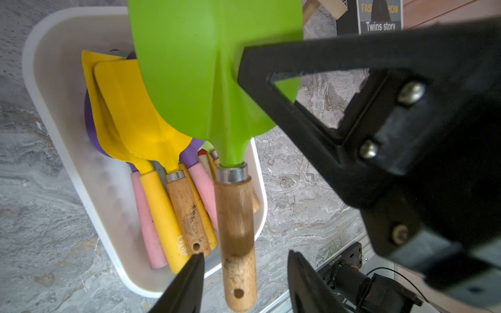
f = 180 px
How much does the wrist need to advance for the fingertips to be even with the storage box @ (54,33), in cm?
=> Around 8.2 cm
